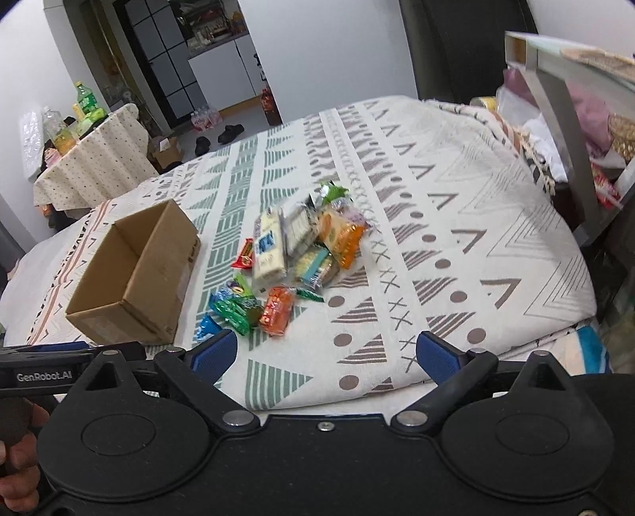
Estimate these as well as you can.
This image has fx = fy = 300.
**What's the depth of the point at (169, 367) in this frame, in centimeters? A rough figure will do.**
7

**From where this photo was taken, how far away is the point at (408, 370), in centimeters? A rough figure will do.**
24

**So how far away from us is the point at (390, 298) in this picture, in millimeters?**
295

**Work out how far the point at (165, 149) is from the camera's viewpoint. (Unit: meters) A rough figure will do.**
1.90

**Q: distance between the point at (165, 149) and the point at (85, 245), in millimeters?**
1561

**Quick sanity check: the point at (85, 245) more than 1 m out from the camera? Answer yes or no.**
No

